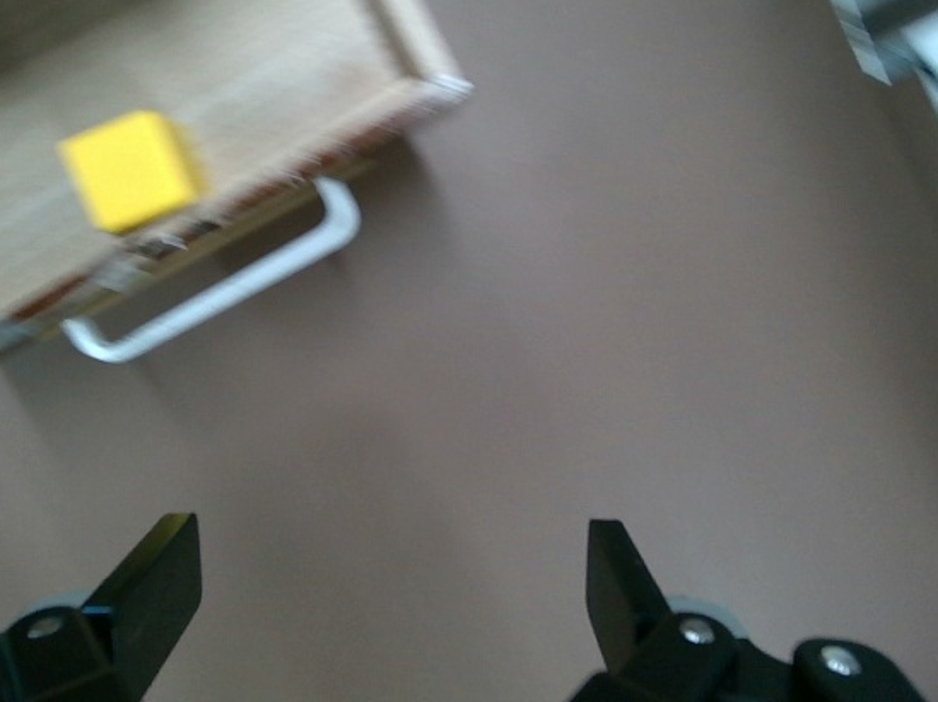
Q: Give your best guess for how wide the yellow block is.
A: 60 millimeters
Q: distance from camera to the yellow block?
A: 333 millimeters
